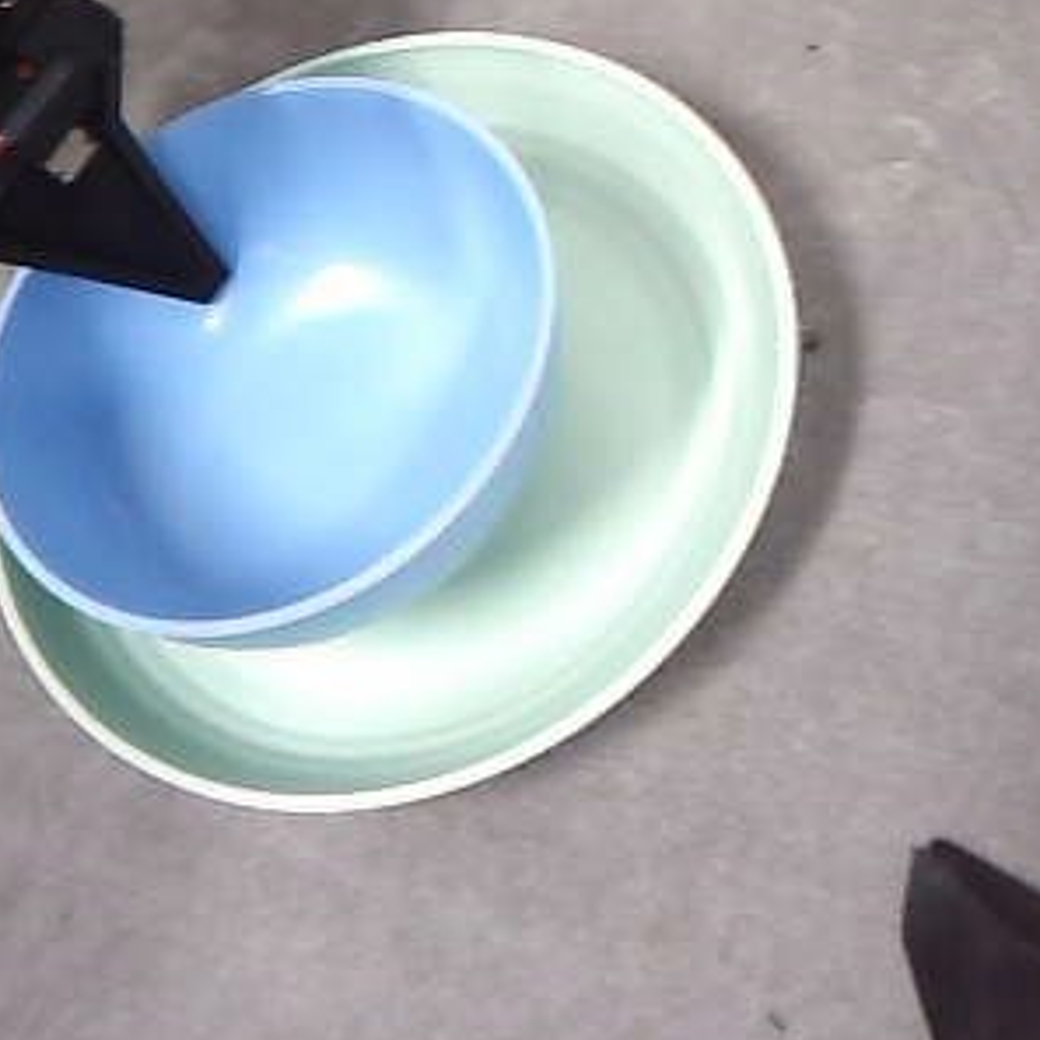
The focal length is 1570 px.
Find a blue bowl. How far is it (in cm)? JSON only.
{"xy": [264, 467], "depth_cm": 38.7}
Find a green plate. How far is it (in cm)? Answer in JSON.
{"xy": [635, 512], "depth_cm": 35.4}
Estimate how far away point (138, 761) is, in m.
0.350
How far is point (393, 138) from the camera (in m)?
0.360
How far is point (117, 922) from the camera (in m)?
0.366
